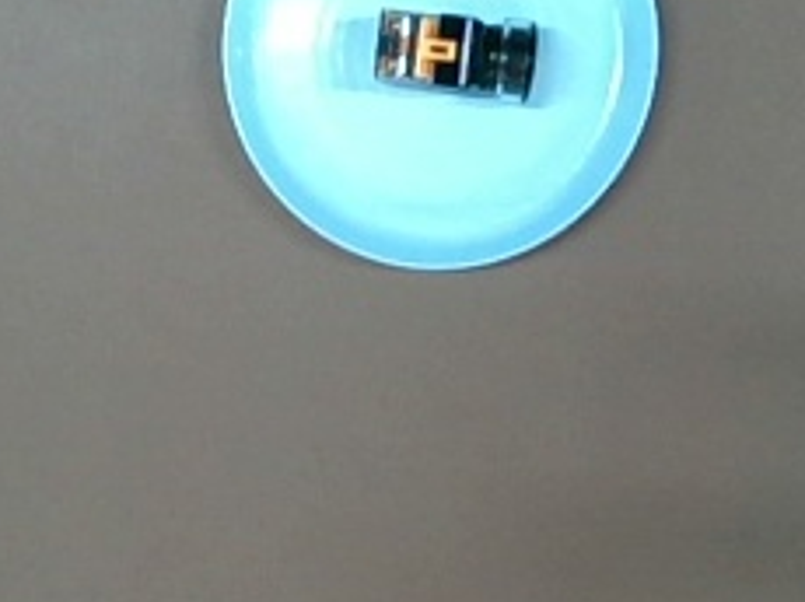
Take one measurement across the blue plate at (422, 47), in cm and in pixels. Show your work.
True size ~ 18.5 cm
Opposite edges: (225, 47), (656, 47)
Size in the image = 656 - 225 = 431 px
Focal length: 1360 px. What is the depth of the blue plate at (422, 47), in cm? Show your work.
Depth = focal length * true size / size in the image = 1360 * 18.5 / 431 = 58.4 cm
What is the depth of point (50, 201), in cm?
61.8
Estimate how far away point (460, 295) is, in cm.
61.3
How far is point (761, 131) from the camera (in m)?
0.592
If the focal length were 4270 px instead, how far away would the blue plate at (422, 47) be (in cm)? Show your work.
Depth = focal length * true size / size in the image = 4270 * 18.5 / 431 = 183.3 cm
